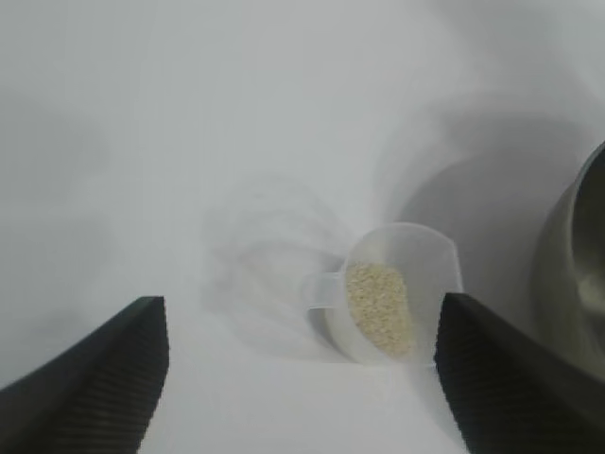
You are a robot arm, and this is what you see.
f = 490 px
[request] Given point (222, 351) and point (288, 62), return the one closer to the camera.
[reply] point (222, 351)
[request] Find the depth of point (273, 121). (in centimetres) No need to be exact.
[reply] 35
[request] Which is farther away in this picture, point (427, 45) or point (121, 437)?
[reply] point (427, 45)
